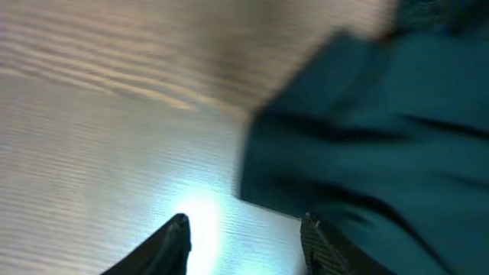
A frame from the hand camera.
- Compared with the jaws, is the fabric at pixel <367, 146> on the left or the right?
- right
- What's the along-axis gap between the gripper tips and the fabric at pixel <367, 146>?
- 15.2 centimeters
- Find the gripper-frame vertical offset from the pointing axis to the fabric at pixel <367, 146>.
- down 4.7 centimeters
